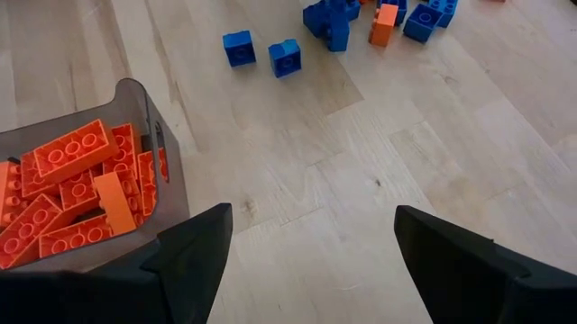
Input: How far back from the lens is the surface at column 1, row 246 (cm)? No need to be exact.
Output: 26
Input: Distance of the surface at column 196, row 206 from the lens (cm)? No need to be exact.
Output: 29
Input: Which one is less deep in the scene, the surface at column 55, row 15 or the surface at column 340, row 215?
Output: surface at column 340, row 215
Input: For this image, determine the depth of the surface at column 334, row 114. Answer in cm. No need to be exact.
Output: 32
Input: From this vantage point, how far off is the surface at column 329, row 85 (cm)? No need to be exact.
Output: 33
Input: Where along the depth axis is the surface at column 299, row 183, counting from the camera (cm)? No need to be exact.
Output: 29
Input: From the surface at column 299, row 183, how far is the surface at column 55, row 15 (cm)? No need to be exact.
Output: 42
